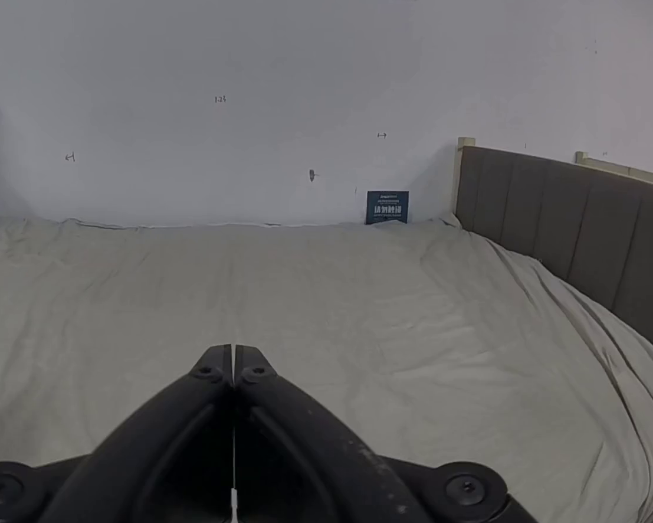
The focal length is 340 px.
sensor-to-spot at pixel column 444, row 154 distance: 1.29 metres
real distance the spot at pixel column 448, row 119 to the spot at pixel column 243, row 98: 0.82 metres
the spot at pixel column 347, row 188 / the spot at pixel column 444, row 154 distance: 0.44 metres
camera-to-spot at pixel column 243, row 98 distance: 1.07 metres
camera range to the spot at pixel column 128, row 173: 1.08 metres
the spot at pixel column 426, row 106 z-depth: 1.21 metres
